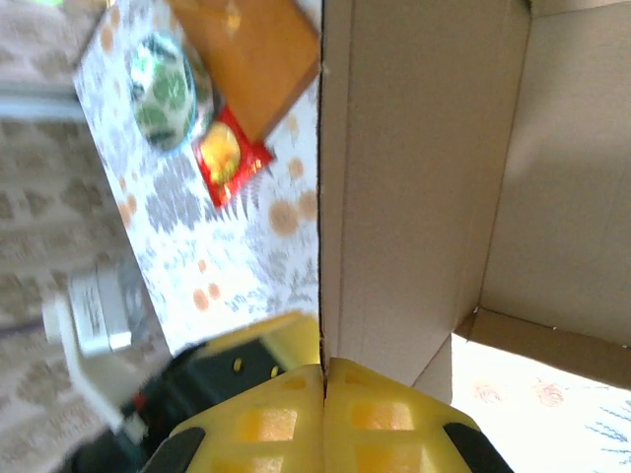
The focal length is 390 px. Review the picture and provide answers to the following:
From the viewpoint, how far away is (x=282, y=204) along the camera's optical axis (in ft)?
1.333

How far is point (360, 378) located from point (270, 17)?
1.148ft

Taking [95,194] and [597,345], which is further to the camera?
[95,194]

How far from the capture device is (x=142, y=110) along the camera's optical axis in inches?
17.61

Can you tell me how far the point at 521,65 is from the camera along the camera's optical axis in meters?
0.232

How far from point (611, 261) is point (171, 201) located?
1.628 ft

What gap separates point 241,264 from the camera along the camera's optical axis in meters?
0.470

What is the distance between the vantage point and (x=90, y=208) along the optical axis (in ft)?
2.268

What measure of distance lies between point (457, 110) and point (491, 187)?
8.9 centimetres

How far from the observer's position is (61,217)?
655mm

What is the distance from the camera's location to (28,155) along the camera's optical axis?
646 mm

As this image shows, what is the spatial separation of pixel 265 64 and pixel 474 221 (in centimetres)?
24.6

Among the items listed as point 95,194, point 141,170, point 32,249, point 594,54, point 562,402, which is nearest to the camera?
point 594,54

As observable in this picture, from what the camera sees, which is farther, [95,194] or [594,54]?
[95,194]

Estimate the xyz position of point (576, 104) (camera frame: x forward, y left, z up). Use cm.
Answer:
(22.5, -15.3, 7.8)

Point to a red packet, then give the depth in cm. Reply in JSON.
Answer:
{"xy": [230, 153], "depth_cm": 41.5}

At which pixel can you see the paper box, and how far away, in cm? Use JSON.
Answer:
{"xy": [414, 177], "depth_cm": 14.7}

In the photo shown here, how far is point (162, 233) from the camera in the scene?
1.875 ft

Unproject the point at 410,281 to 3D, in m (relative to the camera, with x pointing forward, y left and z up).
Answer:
(0.167, -0.040, -0.020)
